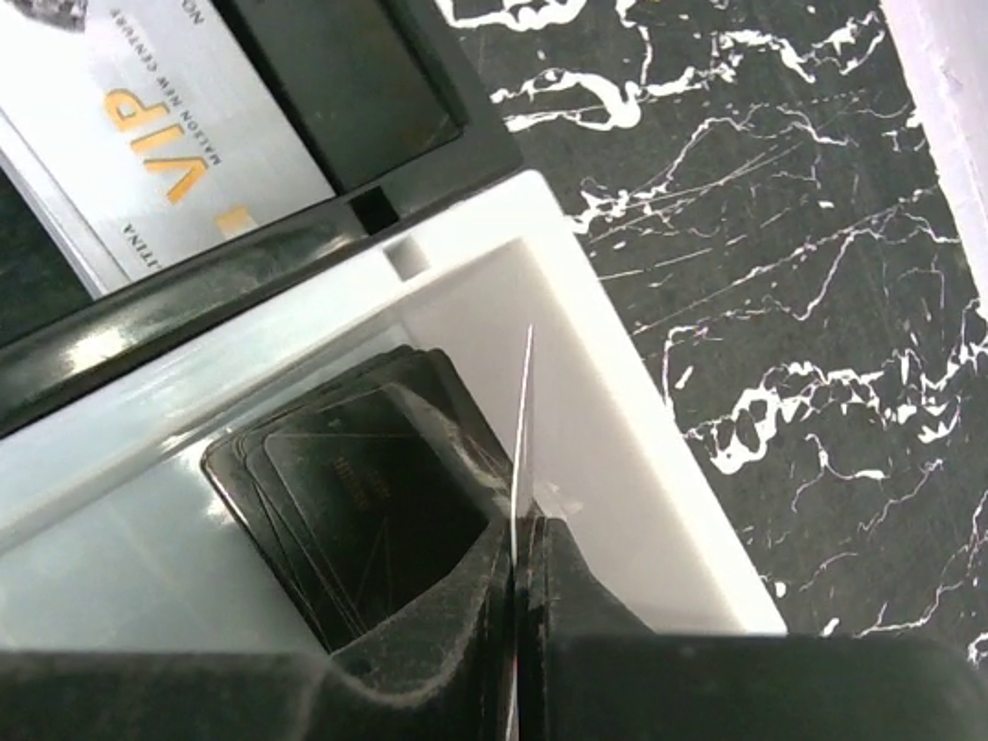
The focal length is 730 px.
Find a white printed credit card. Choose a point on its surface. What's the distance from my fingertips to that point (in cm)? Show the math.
Where the fingertips would meet: at (521, 529), depth ≈ 14.9 cm
White printed credit card: at (127, 114), depth ≈ 16.1 cm
Forward = object depth − fingertip depth = 16.1 − 14.9 = 1.2 cm
Right of the fingertips ≈ -8.9 cm
Down from the fingertips ≈ -9.2 cm
Straight-line distance = √(forward² + right² + down²) = √(1.2² + (-8.9)² + (-9.2)²) = 12.9 cm
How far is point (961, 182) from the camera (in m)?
0.359
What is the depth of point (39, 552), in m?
0.161
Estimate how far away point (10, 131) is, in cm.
15.3
